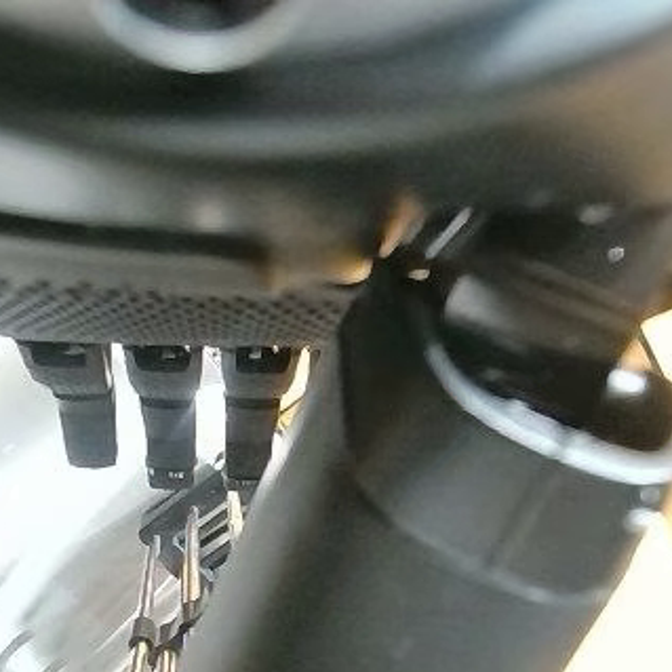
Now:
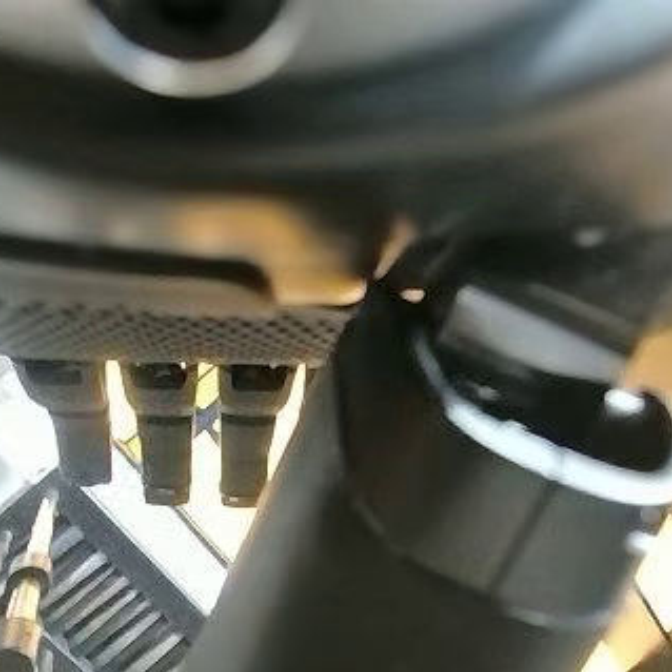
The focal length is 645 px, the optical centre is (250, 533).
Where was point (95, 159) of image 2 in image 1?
on the gripper
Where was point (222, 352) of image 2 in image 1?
on the gripper
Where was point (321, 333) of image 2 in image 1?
on the gripper
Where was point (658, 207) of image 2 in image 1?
on the gripper
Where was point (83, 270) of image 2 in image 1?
on the gripper
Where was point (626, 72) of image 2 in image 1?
on the gripper
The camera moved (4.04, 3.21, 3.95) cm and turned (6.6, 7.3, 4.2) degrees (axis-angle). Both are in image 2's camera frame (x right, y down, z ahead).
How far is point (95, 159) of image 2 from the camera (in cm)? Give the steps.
Same point in image 1: it moves with the camera, so can't triangulate
Depth ≈ 4.6 cm
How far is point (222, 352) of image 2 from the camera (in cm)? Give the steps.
Same point in image 1: it moves with the camera, so can't triangulate
Depth ≈ 8.5 cm
